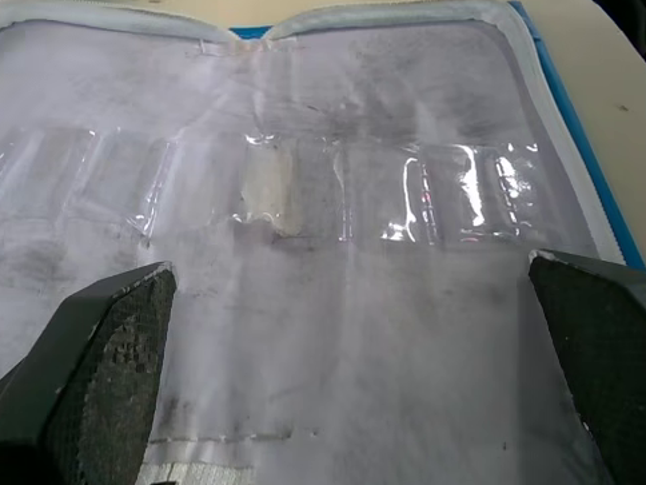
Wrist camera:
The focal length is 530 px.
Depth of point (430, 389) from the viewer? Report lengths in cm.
9.0 centimetres
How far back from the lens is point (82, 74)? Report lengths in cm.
15.5 centimetres
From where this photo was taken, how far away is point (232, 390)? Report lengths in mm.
92 millimetres
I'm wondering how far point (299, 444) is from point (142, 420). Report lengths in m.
0.026 metres
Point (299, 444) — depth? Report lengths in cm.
8.7 centimetres
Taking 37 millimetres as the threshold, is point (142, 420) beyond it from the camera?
yep
